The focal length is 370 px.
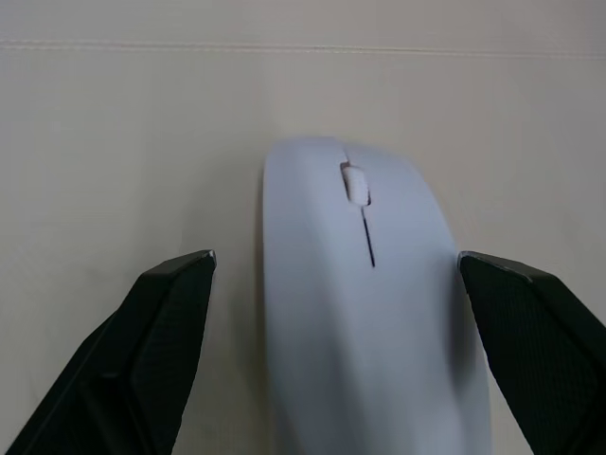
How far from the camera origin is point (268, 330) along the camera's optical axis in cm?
9.0

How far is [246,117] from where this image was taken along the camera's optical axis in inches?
5.91

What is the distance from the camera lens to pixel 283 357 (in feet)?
0.28

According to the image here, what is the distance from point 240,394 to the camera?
0.265ft

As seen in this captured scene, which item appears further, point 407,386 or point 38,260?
point 38,260

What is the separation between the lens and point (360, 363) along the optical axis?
0.235ft

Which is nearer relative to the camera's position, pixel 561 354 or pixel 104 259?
pixel 561 354

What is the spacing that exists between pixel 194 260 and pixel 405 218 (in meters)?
0.06

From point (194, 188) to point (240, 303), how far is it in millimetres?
46

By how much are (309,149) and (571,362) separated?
0.276 feet

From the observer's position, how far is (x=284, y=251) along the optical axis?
9.3cm

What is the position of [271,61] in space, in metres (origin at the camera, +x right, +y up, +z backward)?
(-0.014, 0.077, -0.172)

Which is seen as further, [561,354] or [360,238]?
[360,238]

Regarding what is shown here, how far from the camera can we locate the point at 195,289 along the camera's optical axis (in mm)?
84

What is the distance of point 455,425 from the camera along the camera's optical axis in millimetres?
75

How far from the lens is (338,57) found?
18.0cm

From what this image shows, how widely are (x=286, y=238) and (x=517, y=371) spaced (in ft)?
0.19

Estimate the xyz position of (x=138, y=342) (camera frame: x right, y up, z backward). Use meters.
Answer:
(-0.027, -0.019, -0.061)

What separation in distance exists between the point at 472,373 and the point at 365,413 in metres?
0.03

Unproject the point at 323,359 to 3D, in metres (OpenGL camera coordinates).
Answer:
(0.004, -0.027, -0.075)
